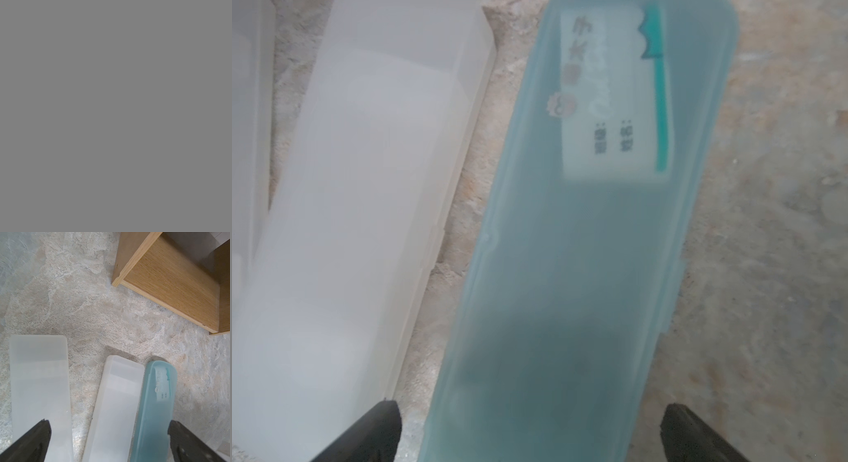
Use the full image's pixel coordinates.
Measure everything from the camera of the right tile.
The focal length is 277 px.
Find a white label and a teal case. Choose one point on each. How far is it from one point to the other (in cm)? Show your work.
White label: at (612, 93), depth ≈ 11.1 cm
Teal case: at (552, 274), depth ≈ 11.1 cm
Difference across the image ≈ 7.2 cm
Depth difference = 11.1 − 11.1 = 0.0 cm
Total distance = √(difference across the image² + depth difference²) = √(7.2² + 0.0²) = 7.2 cm
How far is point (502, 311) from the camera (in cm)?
11.5
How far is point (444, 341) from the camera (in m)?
0.134
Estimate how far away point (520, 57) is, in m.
0.139
